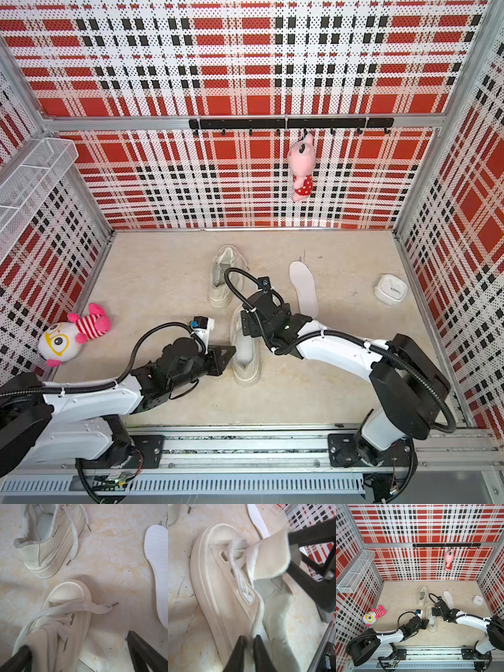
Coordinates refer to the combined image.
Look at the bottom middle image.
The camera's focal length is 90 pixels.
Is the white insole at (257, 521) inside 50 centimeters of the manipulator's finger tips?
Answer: Yes.
